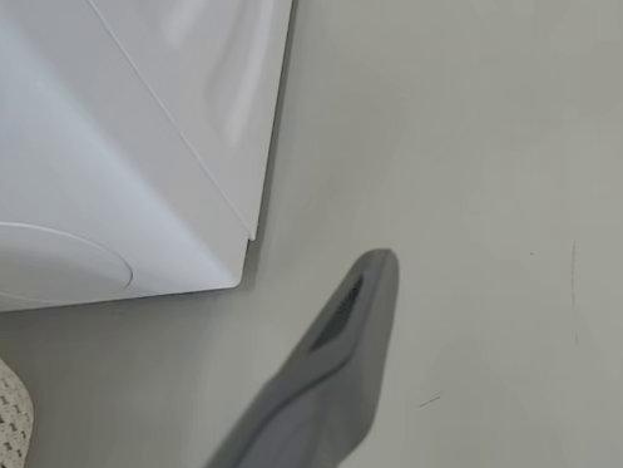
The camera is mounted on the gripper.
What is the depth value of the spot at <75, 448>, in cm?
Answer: Looks like 44.7 cm.
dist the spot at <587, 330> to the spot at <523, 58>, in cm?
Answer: Looks like 25.7 cm.
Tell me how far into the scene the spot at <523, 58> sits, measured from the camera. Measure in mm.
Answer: The camera is 505 mm from the spot at <523, 58>.
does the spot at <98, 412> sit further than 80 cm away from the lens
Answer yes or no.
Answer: No
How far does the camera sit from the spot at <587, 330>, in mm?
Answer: That's 367 mm.
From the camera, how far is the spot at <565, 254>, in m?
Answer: It's 0.398 m away.
